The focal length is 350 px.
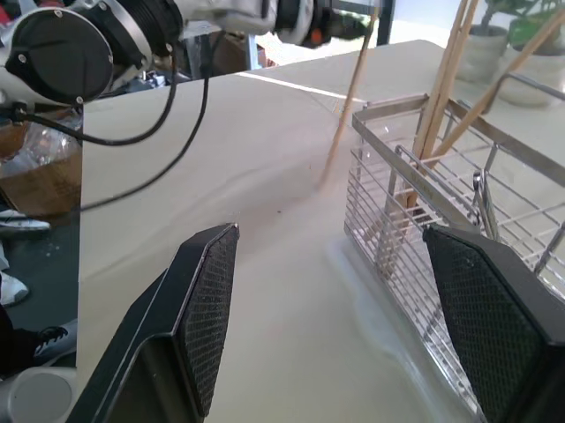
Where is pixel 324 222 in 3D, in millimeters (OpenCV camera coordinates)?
(50, 13, 383)

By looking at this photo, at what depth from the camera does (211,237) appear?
8.4 cm

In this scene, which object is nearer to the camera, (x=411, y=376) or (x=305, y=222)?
(x=411, y=376)

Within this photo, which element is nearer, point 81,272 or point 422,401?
point 422,401

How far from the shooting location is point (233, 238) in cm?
9.6

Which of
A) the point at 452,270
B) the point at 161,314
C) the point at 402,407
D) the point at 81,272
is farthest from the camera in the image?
the point at 81,272

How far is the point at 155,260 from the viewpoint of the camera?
355 mm

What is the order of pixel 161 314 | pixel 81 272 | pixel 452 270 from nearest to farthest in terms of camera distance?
pixel 161 314
pixel 452 270
pixel 81 272

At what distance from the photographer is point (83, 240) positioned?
1.262 ft

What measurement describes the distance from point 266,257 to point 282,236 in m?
0.033

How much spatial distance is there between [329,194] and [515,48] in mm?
445

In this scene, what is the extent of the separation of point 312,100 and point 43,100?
45.3 centimetres

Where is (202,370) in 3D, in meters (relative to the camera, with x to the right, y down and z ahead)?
(-0.015, 0.031, 0.068)

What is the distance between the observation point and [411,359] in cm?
26.2

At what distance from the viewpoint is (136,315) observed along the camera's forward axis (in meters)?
0.062

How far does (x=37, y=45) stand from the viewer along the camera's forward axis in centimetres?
22.7

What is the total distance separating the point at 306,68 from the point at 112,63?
55.2 centimetres

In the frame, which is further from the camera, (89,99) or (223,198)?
(223,198)

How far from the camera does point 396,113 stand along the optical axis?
0.282m

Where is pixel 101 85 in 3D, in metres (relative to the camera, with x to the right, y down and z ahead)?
(-0.129, -0.092, 0.252)

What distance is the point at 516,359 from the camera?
6.0 centimetres

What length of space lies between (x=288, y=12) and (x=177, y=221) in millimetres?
245

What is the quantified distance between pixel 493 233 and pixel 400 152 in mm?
98
